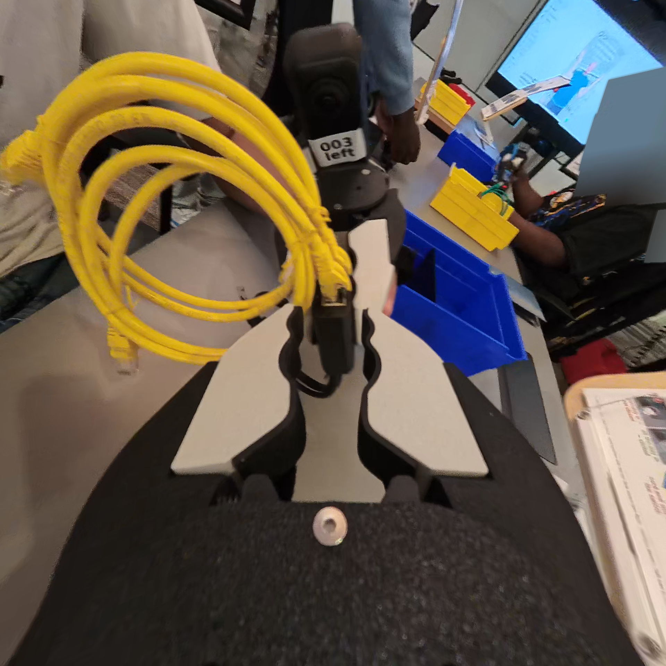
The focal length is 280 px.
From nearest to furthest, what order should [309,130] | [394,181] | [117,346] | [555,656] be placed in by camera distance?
1. [555,656]
2. [117,346]
3. [309,130]
4. [394,181]

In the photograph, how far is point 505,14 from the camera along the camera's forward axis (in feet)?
9.51

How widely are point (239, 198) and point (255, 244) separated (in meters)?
0.07

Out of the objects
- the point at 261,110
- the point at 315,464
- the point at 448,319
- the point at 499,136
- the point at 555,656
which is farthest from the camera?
the point at 499,136

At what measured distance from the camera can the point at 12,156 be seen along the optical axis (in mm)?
116

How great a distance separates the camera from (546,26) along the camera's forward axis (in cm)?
252.8

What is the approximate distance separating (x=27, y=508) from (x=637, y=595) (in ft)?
1.45

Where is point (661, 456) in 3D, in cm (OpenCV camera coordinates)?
(32.1, 12.0, 27.3)

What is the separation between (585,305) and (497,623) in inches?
63.66

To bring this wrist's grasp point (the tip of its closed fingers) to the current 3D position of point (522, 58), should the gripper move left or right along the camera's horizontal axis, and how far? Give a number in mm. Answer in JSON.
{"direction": "right", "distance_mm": 1822}

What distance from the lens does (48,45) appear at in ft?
0.80

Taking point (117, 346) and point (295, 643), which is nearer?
point (295, 643)

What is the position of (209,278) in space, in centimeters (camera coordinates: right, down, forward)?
(-15.6, -7.0, 35.4)

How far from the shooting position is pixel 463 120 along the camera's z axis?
77.05 inches

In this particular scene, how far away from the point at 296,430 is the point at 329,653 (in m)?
0.04

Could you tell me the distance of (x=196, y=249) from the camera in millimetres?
367

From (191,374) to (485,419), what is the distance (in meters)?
0.28

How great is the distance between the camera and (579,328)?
1.34 metres

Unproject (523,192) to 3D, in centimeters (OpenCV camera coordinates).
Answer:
(83.0, -61.3, 121.7)

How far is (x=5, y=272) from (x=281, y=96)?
101.2 centimetres

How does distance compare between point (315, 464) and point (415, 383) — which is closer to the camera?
point (415, 383)

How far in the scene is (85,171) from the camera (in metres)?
0.35

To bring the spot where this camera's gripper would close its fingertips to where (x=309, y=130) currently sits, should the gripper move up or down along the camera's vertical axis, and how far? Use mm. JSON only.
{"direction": "up", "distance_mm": 128}

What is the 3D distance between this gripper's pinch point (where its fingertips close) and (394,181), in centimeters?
91.9

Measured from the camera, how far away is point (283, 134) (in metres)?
0.12

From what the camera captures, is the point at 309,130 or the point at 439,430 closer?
the point at 439,430

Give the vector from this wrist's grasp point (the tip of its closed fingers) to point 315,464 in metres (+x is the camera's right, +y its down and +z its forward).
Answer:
(-0.018, 0.147, 0.146)
